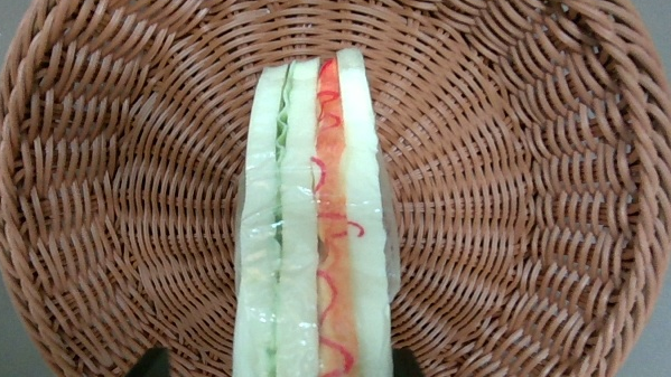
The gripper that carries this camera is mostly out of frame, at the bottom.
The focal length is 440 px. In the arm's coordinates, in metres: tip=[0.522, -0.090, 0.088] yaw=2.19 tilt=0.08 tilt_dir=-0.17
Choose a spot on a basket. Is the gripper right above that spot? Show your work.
Basket: pixel (101, 195)
Going straight down, the gripper lands at: (283, 360)
Offset right in the image ≈ -0.102 m
Offset up in the image ≈ 0.051 m
Image right, in the arm's axes = (cos(yaw), sin(yaw)) = (cos(2.19), sin(2.19)) = (-0.580, 0.814)
Image up, in the arm's axes = (-sin(yaw), cos(yaw)) = (-0.814, -0.580)
Move = offset right × image right + offset up × image up = -0.102 × (-0.580, 0.814) + 0.051 × (-0.814, -0.580) = (0.018, -0.113) m
New position = tip + move = (0.522, -0.090) + (0.018, -0.113) = (0.540, -0.203) m
Distance to move = √(0.018² + (-0.113)²) = 0.114 m
Lined up (within 0.02 m)? 0.114 ≥ 0.02, so no
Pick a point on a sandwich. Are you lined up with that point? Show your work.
Sandwich: pixel (313, 251)
Going straight down, the gripper lands at: (283, 360)
Offset right in the image ≈ 0.012 m
Offset up in the image ≈ 0.047 m
Image right, in the arm's axes = (cos(yaw), sin(yaw)) = (cos(2.19), sin(2.19)) = (-0.580, 0.814)
Image up, in the arm's axes = (-sin(yaw), cos(yaw)) = (-0.814, -0.580)
Move = offset right × image right + offset up × image up = 0.012 × (-0.580, 0.814) + 0.047 × (-0.814, -0.580) = (-0.045, -0.017) m
New position = tip + move = (0.522, -0.090) + (-0.045, -0.017) = (0.477, -0.107) m
Distance to move = √((-0.045)² + (-0.017)²) = 0.048 m
Lined up (within 0.02 m)? 0.048 ≥ 0.02, so no
